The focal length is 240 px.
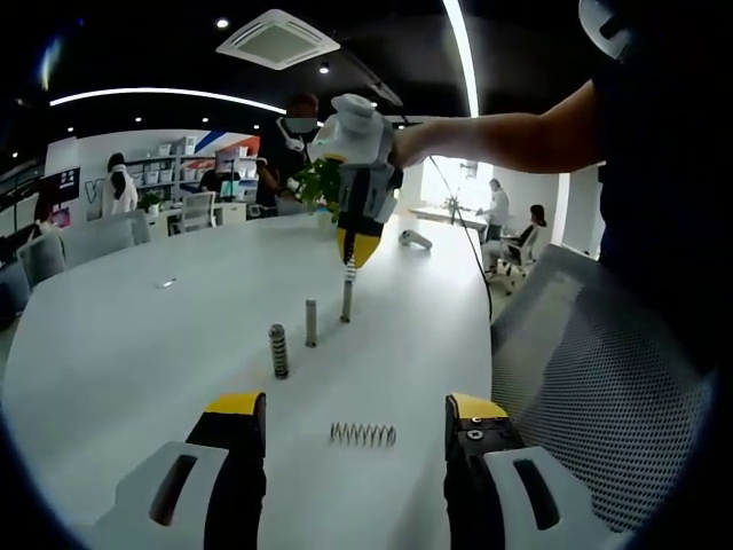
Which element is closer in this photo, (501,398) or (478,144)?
(501,398)

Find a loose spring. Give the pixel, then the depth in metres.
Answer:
(363,433), 0.172 metres

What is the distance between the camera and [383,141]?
0.22m

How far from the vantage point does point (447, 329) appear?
0.34 metres

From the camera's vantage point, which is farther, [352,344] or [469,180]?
[469,180]

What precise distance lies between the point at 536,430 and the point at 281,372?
0.25 metres

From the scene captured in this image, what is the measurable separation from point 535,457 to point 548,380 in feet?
0.64

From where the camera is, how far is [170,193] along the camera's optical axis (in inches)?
132.13

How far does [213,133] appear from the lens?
357.9 centimetres

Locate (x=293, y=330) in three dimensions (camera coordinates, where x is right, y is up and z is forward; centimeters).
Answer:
(-9.1, -6.1, 30.7)

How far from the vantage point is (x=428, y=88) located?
3.02 metres

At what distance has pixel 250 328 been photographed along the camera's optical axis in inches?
11.82

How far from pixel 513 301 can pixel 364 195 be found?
0.28m

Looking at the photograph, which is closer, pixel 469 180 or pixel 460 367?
pixel 460 367

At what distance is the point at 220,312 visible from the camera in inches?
12.85

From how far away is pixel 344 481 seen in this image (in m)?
0.13

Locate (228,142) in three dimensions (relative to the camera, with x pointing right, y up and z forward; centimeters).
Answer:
(-280.2, 294.2, 386.5)

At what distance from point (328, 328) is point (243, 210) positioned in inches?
128.00
